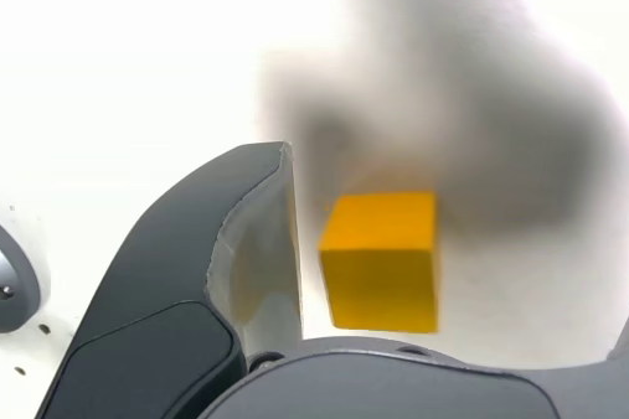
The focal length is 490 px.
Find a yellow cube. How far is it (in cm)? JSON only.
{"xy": [383, 260], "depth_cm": 17.0}
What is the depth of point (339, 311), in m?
0.19
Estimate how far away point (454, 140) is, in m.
0.18
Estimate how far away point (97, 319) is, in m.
0.07
